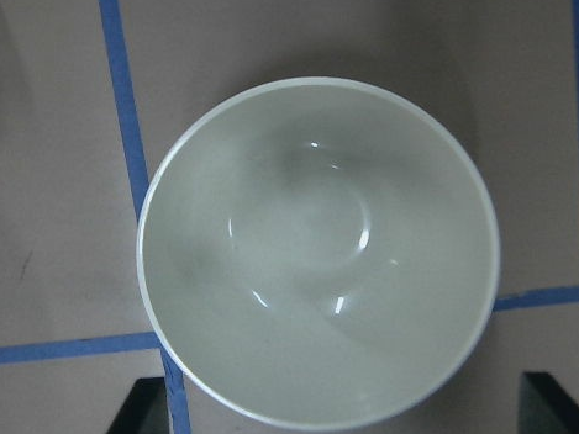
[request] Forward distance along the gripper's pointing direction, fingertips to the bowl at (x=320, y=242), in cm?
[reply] 15.1 cm
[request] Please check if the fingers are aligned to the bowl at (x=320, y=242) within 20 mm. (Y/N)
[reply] Y
